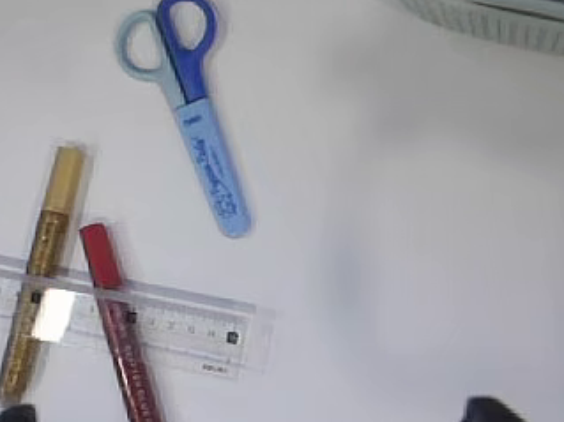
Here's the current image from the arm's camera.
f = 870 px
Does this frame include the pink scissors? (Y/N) N
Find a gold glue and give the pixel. 39,269
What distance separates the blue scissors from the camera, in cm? 41.4 centimeters
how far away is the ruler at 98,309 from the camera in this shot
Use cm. 41.1 centimeters
